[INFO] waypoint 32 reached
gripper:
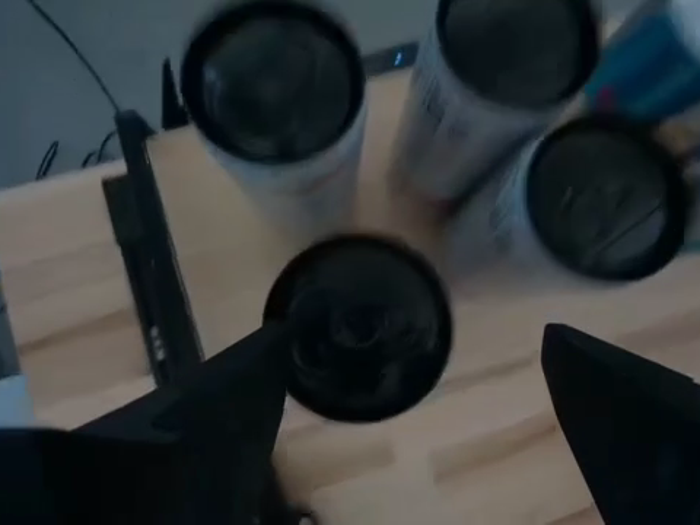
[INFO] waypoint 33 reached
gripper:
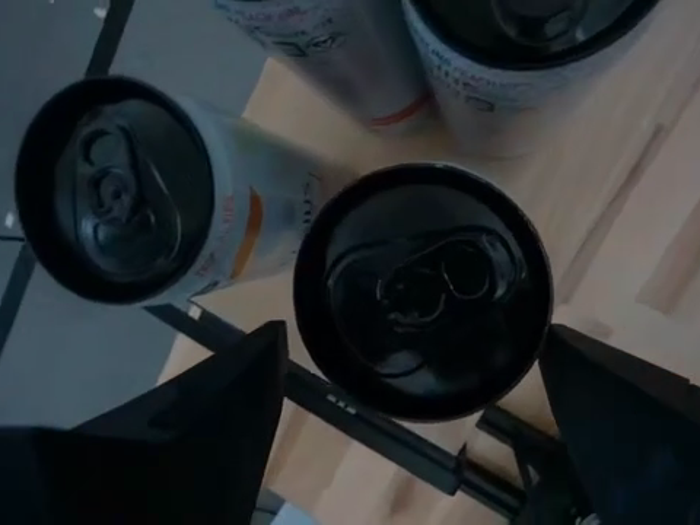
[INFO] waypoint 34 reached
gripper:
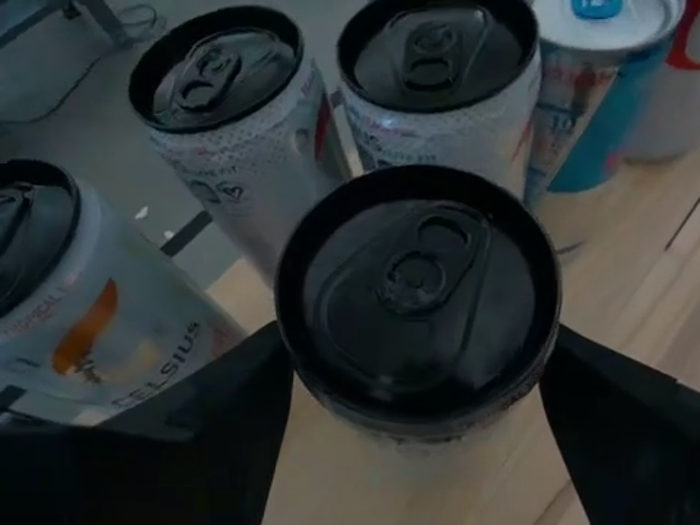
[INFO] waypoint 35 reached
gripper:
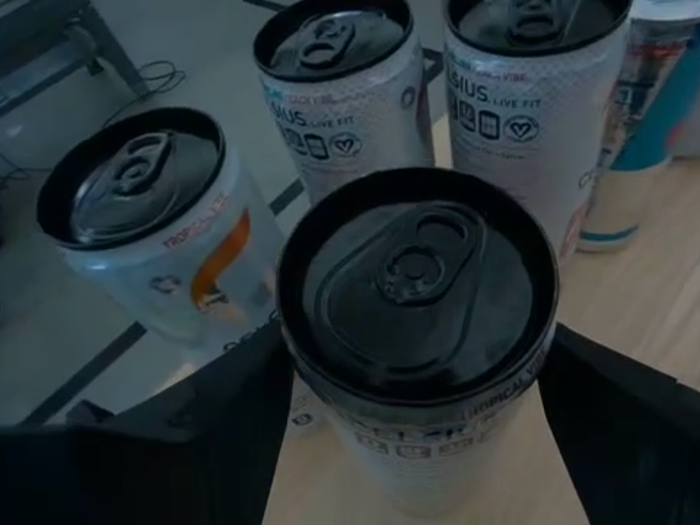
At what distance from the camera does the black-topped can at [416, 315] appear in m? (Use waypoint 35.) 0.084
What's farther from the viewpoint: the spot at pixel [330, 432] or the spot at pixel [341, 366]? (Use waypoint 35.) spot at pixel [330, 432]
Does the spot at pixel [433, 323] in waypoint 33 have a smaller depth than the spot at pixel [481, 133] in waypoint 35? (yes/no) yes
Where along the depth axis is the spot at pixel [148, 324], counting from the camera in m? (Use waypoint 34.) 0.144
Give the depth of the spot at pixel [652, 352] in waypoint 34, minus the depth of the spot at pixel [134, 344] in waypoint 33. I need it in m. -1.144
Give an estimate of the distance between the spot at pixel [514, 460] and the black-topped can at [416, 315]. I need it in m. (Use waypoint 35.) 0.162
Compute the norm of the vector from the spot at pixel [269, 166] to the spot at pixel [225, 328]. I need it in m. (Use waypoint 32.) 0.172
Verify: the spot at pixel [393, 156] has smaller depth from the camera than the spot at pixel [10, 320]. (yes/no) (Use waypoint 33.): yes
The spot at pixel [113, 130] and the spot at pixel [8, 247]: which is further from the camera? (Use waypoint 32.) spot at pixel [113, 130]
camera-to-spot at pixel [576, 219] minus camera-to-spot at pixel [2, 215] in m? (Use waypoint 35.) -1.913
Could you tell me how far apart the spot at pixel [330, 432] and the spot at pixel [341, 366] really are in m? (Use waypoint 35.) 0.168
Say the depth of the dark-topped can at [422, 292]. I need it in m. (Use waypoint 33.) 0.106
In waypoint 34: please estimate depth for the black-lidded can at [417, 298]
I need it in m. 0.083
